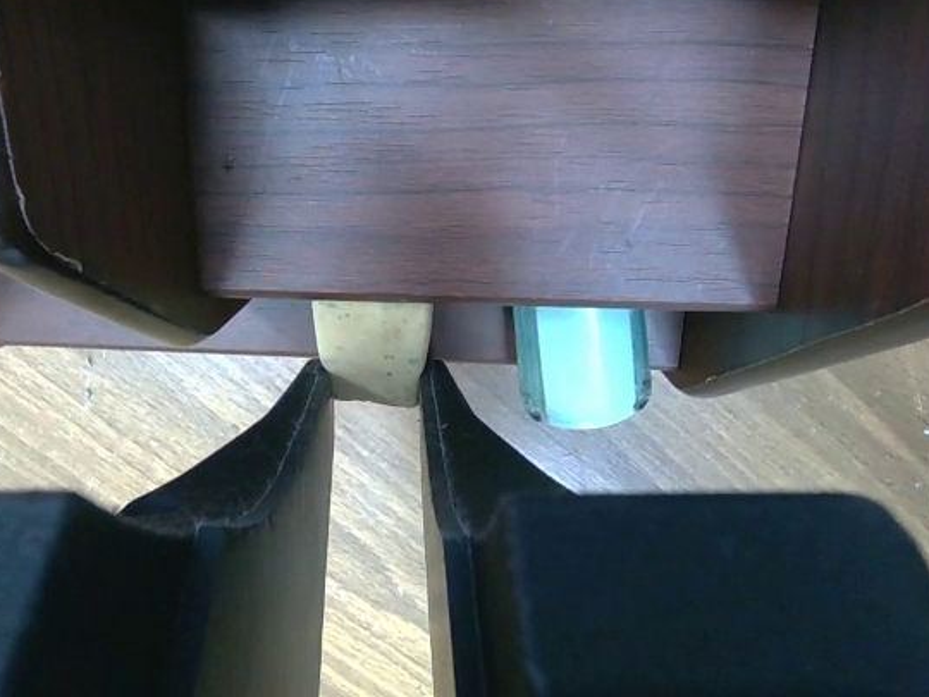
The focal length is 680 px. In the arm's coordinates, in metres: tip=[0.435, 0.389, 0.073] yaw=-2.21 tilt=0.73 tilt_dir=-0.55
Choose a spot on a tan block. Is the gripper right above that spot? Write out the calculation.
Tan block: at (372, 348)
Spot straight below the gripper: (377, 376)
Gap right in the picture ~ 0.001 m
Gap up in the picture ~ 0.010 m
Picture right, in the arm's axes = (cos(yaw), sin(yaw)) = (cos(-2.21), sin(-2.21)) = (-0.597, -0.803)
Picture up, in the arm's axes = (-sin(yaw), cos(yaw)) = (0.803, -0.597)
Move = gap right * picture right + gap up * picture up = 0.001 * (-0.597, -0.803) + 0.010 * (0.803, -0.597) = (0.007, -0.007) m
Target = tip + move = (0.435, 0.389) + (0.007, -0.007) = (0.442, 0.382) m
Distance to move = sqrt(0.007**2 + (-0.007)**2) = 0.010 m
Lined up (within 0.02 m)? 0.010 < 0.02, so yes
